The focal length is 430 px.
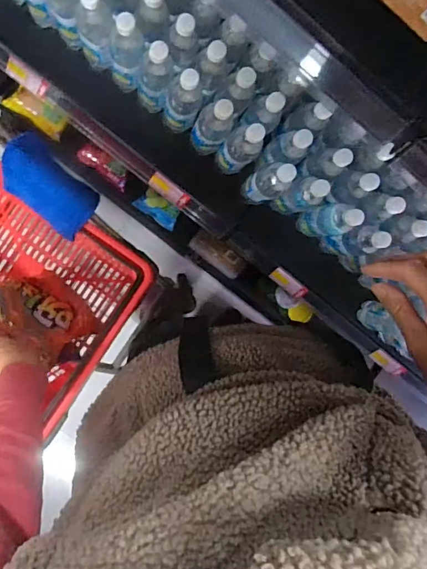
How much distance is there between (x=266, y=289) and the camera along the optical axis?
1.217m

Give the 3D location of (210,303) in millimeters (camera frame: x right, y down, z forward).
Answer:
(-9, 58, 1325)

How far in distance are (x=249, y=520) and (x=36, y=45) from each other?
100.8 cm

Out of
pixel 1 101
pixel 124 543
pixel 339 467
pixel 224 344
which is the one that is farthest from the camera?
pixel 1 101

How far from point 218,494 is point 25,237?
78.9 centimetres

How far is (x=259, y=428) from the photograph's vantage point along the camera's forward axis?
28.1 cm

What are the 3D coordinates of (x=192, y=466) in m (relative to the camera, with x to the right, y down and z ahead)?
(-0.012, 0.103, 0.245)

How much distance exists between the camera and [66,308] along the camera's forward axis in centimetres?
72.3

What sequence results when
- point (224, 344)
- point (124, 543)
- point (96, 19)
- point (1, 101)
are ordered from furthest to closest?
point (1, 101)
point (96, 19)
point (224, 344)
point (124, 543)

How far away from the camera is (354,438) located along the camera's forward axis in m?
0.273

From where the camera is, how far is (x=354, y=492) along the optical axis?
0.243 metres

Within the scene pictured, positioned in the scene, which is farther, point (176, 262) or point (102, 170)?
point (176, 262)

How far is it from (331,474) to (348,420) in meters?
0.038

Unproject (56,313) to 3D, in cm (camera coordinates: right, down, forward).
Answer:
(-25.7, 4.6, 70.2)

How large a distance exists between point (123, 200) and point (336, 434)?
1.031m

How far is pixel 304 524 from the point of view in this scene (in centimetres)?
22.8

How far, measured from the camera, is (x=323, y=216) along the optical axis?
86.2 centimetres

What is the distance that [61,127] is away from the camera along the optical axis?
3.684ft

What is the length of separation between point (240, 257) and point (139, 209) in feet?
1.014

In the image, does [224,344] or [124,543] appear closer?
[124,543]

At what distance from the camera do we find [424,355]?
1.146ft

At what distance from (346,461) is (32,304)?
1.860 feet
